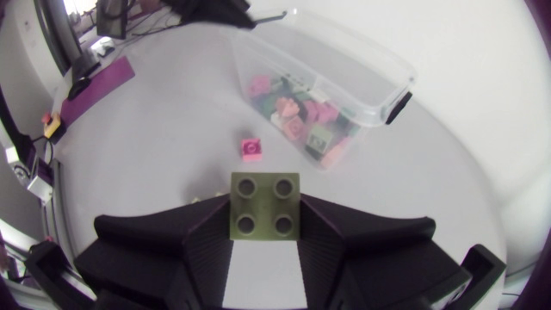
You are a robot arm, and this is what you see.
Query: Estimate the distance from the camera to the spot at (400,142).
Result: approximately 361 millimeters
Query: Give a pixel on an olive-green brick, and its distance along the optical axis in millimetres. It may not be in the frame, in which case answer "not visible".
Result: (264,207), 80 millimeters
